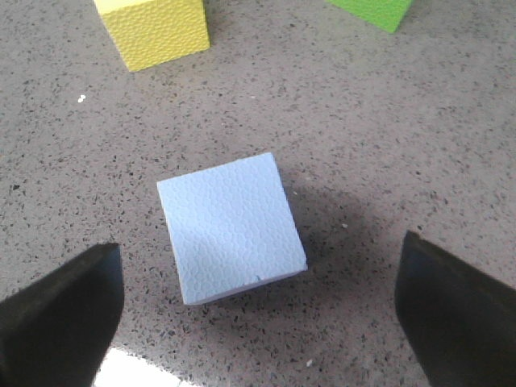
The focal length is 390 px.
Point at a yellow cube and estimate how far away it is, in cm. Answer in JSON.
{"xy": [153, 32], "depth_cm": 25.3}
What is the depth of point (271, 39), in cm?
29.4
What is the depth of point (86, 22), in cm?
29.5
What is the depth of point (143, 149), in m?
0.26
